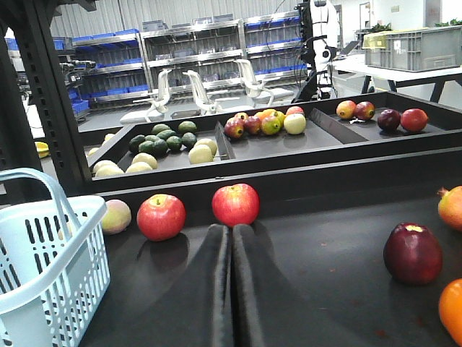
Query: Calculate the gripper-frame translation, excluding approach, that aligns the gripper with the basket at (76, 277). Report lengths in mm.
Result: Move the gripper 203 mm left and 246 mm down.
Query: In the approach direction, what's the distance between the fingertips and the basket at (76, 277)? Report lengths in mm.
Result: It's 296 mm.
